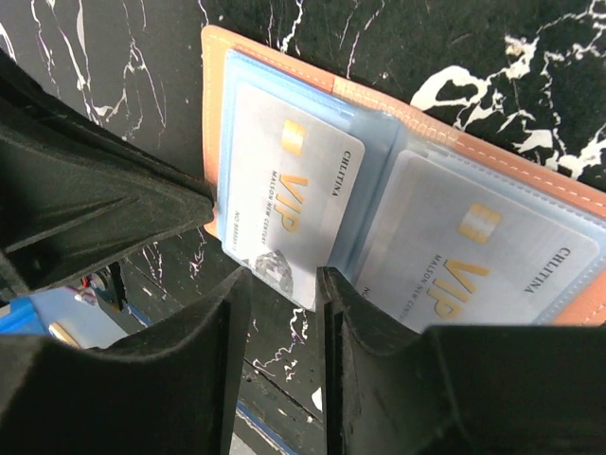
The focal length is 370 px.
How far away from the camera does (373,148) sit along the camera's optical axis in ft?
0.38

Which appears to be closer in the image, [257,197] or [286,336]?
[257,197]

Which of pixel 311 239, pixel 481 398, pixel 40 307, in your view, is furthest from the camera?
pixel 40 307

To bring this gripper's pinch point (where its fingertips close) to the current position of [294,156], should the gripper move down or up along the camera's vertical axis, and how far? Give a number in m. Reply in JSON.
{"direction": "up", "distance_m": 0.043}

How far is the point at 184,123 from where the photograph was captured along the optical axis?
7.08 inches

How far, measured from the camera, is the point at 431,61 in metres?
0.10

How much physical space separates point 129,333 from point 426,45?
400mm

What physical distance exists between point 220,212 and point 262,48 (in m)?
0.08

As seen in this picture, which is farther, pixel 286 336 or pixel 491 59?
pixel 286 336

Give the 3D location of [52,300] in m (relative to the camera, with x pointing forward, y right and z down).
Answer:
(0.552, -0.376, 0.105)

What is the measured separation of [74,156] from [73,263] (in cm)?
4.9

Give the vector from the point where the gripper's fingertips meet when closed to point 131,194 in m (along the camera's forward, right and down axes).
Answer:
(0.000, -0.062, -0.031)

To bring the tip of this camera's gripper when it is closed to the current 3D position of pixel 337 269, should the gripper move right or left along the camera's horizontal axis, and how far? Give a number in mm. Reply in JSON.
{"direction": "right", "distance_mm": 20}

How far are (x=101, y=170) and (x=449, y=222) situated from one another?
124 mm

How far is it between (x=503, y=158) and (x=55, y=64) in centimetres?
25.7

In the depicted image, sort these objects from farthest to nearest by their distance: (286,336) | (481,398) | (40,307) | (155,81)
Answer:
(40,307) > (286,336) > (155,81) > (481,398)

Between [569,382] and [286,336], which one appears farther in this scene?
[286,336]

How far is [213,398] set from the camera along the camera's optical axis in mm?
72

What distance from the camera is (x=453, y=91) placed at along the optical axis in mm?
104

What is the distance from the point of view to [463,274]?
11.7 cm

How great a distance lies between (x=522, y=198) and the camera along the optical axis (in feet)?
0.32

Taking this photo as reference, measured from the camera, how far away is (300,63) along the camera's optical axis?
0.12 m

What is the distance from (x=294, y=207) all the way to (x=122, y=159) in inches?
2.83

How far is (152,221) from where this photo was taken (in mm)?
161

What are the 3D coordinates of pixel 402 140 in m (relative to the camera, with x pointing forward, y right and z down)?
(0.112, 0.030, -0.027)

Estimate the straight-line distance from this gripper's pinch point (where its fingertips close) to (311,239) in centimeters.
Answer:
1.7

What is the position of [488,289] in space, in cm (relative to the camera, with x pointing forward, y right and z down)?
(11.4, 5.7, 1.8)
